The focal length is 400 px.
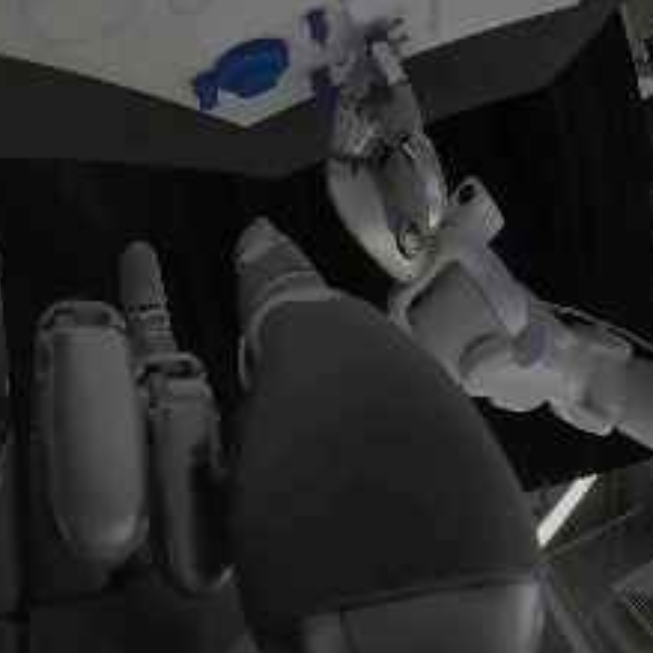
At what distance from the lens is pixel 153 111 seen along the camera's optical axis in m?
0.33

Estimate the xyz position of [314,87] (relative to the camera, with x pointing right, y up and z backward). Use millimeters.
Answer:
(-6, 184, -362)

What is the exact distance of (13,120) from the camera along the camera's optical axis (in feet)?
0.72

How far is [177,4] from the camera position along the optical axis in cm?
19.1

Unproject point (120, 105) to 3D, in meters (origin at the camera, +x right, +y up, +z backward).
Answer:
(-0.167, 0.152, -0.285)

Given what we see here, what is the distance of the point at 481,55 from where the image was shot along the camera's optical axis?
444 mm

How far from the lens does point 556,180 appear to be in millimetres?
1410

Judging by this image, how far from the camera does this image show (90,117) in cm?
27.9

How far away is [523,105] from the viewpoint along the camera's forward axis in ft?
4.79

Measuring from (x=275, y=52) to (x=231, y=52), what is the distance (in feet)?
0.11

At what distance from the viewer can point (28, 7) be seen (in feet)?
0.43

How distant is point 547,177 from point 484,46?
125.7 cm

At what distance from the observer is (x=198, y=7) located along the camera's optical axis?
0.659ft

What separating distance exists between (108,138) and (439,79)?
416mm

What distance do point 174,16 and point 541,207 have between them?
1.59 m

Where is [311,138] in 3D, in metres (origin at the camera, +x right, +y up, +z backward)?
(-0.018, 0.242, -0.621)
